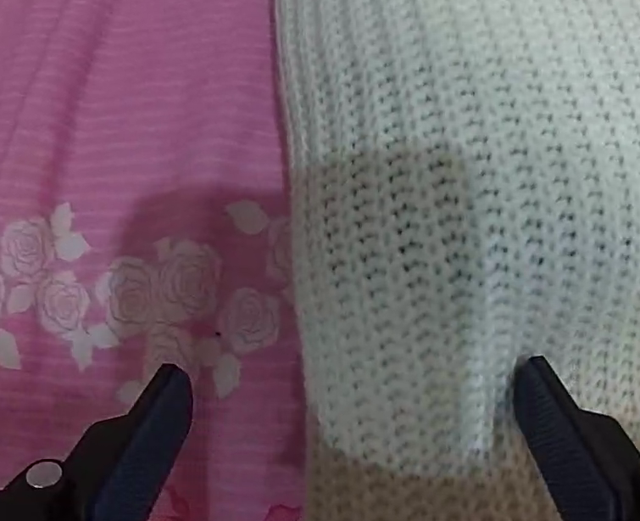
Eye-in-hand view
Q: Distance between the surface at (422, 184) and the surface at (201, 245) please
Reply in plain English.
A: My estimate is 8.5 cm.
Q: Work out how far the surface at (587, 94) is from the camera's viewpoint. Reply in plain English.
A: Its depth is about 10.2 cm.
Q: How far into the scene is the surface at (237, 86), counting from the camera? Reply in plain English.
A: Looks like 18.5 cm.
Q: The surface at (40, 59) is how far from the surface at (407, 221)? Reply in plain English.
A: Roughly 18.0 cm.
